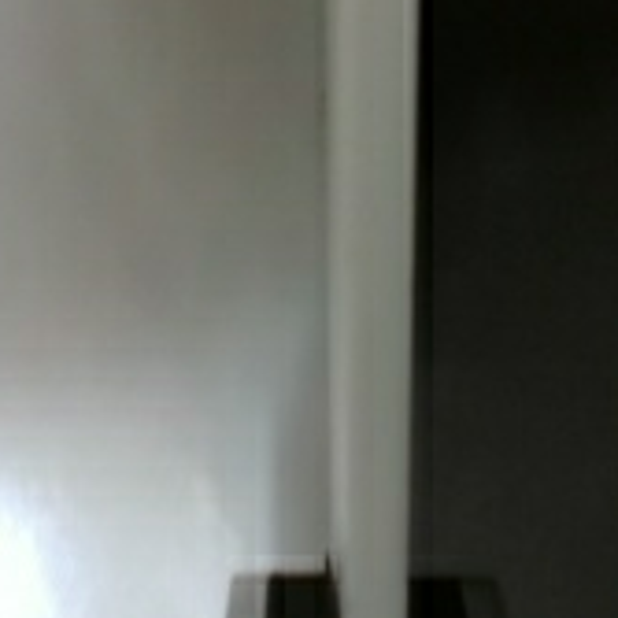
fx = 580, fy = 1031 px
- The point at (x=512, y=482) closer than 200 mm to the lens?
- Yes.
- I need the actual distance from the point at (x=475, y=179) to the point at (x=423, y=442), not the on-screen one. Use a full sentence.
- The point at (x=475, y=179) and the point at (x=423, y=442) are 28 mm apart.
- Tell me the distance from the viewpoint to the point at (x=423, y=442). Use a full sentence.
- The camera sees the point at (x=423, y=442) at a depth of 107 mm.
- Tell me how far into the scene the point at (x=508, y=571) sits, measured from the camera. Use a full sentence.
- The point at (x=508, y=571) is at a depth of 115 mm.
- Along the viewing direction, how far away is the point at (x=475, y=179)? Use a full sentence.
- The camera is separated from the point at (x=475, y=179) by 99 mm.
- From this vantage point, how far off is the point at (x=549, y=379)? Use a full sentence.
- The point at (x=549, y=379) is at a depth of 109 mm.
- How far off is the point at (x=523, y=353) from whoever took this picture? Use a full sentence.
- In this image, the depth of the point at (x=523, y=353) is roughly 107 mm.
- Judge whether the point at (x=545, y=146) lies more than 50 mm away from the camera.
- Yes.
